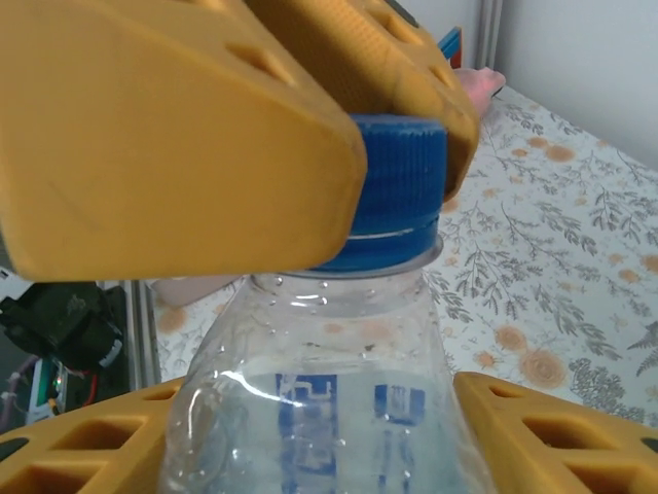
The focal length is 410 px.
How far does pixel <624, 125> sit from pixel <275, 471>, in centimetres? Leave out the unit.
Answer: 77.4
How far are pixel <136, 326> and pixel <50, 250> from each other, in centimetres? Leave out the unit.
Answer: 53.2
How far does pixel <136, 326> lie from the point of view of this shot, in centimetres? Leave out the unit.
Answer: 51.5
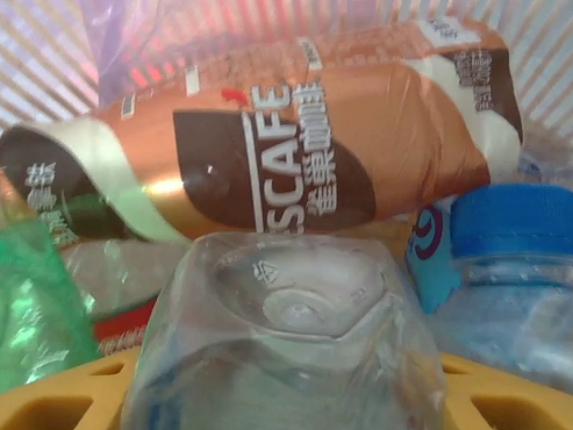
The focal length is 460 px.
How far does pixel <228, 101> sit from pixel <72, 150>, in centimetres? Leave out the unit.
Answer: 4.1
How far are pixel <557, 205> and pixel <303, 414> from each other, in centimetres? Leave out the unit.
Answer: 8.3
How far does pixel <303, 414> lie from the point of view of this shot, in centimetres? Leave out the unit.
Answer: 6.6
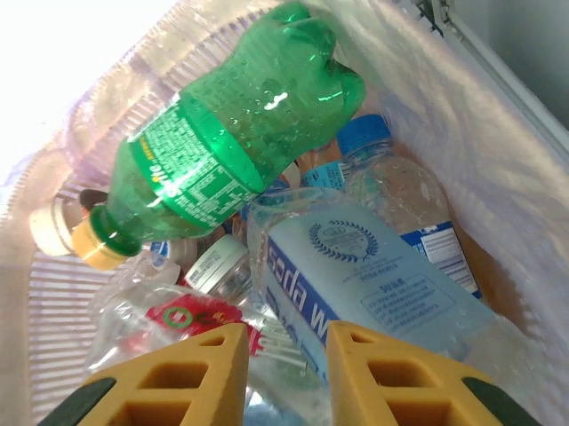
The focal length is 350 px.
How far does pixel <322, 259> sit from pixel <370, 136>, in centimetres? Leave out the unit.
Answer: 9.8
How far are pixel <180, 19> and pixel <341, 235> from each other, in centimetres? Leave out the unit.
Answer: 14.1
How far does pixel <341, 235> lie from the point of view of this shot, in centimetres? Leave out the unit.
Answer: 15.1
